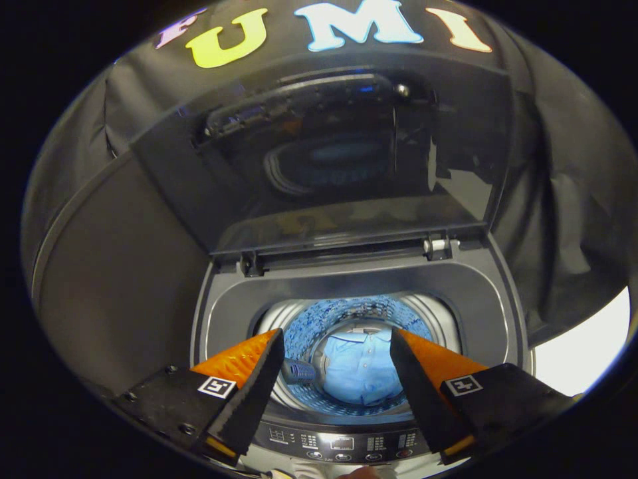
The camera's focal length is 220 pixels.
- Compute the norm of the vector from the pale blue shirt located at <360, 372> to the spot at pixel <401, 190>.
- about 25.1 centimeters
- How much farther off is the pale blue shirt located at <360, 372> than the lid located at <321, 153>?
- about 4.3 centimeters
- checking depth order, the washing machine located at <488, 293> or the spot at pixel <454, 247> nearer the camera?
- the washing machine located at <488, 293>
